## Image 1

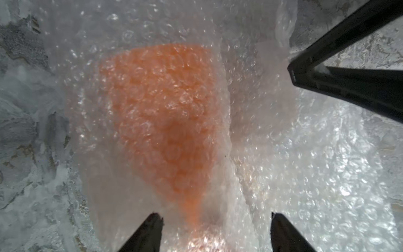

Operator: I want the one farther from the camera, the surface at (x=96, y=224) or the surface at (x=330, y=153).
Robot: the surface at (x=96, y=224)
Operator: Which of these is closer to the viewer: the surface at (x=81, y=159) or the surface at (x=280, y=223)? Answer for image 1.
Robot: the surface at (x=280, y=223)
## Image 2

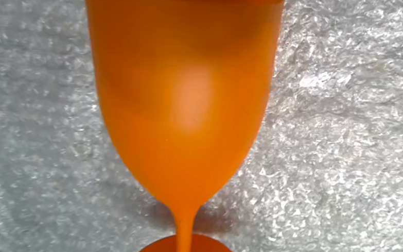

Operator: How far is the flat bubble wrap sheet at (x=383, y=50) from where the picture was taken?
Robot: about 180 mm
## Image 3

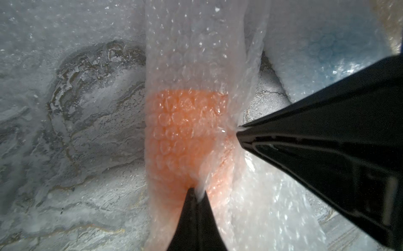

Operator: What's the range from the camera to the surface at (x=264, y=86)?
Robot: about 200 mm
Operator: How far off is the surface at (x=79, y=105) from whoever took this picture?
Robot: about 157 mm
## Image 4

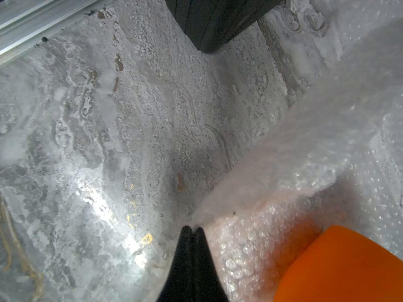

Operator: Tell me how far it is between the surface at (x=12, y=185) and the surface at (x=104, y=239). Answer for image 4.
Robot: about 72 mm
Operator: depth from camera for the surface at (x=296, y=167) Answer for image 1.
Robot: about 183 mm
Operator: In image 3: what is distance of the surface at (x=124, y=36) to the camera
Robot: about 171 mm
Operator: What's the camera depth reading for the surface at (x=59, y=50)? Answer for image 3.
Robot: about 157 mm
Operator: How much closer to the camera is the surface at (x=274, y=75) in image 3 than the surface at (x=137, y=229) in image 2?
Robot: 66 mm
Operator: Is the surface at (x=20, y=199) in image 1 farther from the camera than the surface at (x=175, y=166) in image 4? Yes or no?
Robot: yes
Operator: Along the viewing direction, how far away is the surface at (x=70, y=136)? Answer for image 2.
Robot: about 253 mm
